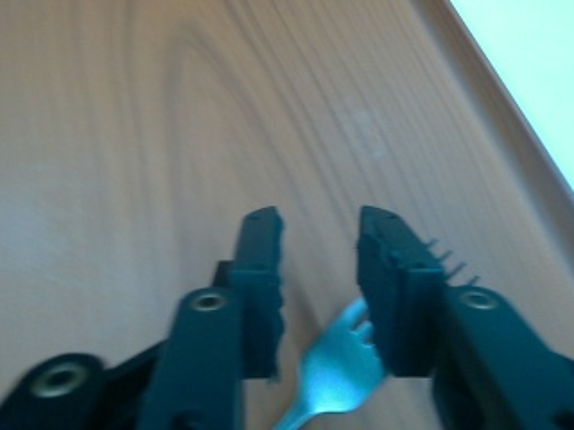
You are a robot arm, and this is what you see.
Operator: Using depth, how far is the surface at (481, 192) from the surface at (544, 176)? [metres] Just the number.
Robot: 0.023
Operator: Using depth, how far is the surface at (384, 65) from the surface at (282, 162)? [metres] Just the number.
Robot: 0.070
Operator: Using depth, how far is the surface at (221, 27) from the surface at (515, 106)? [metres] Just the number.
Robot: 0.139
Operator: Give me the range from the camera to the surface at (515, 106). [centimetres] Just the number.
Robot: 17.1
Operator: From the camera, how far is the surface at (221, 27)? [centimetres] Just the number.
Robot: 18.4
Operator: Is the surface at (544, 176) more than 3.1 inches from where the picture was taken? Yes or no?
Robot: Yes.
